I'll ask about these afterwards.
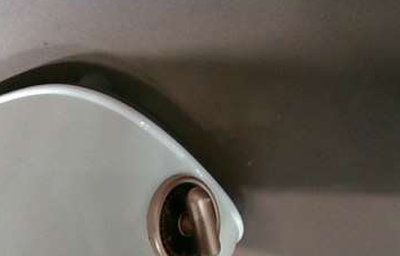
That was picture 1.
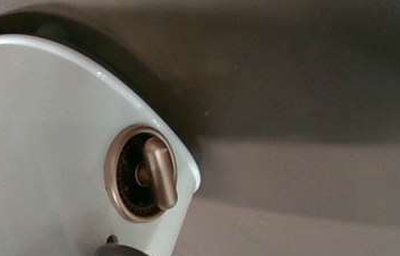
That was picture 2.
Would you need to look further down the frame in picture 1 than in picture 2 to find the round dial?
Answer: Yes
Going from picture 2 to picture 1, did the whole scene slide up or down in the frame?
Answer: Down
